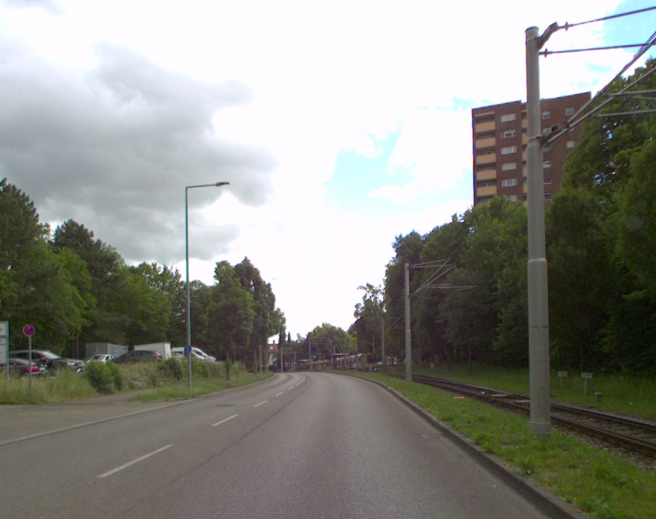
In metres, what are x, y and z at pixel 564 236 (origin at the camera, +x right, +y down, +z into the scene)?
(11.88, -1.00, 29.16)

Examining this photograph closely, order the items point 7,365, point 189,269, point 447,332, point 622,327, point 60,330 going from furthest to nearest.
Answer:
point 60,330, point 447,332, point 622,327, point 189,269, point 7,365

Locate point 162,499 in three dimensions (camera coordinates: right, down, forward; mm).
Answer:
(-1875, 2652, 5817)

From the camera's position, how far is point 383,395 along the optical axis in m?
22.7

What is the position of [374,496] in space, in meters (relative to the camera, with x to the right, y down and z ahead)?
(0.52, 2.59, 5.86)

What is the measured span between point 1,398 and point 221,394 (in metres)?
10.6

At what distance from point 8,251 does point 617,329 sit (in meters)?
42.2

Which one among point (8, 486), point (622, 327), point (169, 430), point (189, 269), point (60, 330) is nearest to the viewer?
point (8, 486)

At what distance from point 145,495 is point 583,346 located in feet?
91.6

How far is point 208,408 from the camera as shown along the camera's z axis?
1885 cm

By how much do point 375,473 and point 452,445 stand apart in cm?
276

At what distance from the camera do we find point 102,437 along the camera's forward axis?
36.5 feet

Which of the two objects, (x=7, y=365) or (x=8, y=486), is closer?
(x=8, y=486)

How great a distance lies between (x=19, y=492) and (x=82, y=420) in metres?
8.87

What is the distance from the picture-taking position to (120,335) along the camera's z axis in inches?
2407

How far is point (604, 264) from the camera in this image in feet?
92.2

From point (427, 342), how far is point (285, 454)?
6009 cm

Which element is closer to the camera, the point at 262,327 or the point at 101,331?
the point at 262,327

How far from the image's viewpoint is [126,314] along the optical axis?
231 ft

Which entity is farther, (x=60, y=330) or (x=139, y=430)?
(x=60, y=330)

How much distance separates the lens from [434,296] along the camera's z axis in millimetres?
59378

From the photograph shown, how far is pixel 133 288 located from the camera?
7032 centimetres

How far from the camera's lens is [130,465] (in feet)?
26.0
